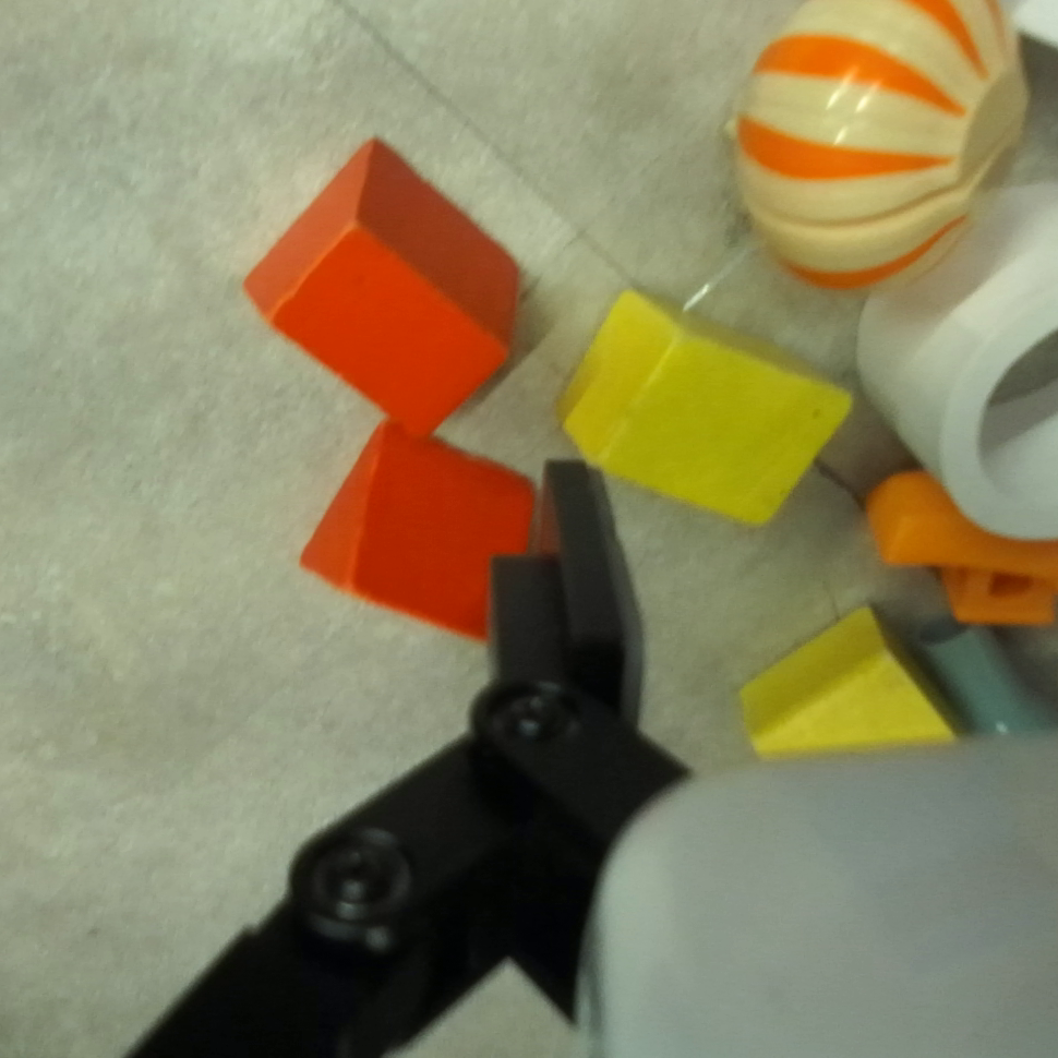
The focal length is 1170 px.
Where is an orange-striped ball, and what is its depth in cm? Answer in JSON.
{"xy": [879, 122], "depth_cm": 18.4}
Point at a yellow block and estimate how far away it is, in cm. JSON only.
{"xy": [707, 403], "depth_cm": 22.2}
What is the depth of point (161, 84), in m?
0.214
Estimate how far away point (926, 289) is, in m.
0.234
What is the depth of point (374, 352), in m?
0.213
